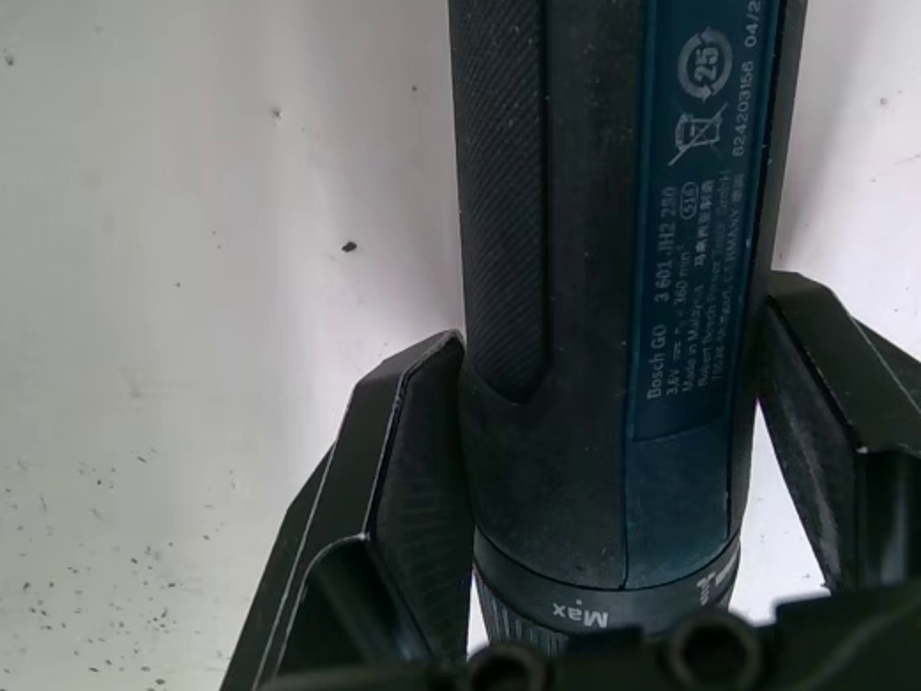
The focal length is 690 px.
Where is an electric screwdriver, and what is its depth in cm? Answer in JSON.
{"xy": [630, 20], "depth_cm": 6.3}
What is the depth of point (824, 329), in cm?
7.8
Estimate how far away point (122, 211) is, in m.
0.099
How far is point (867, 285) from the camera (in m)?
0.110
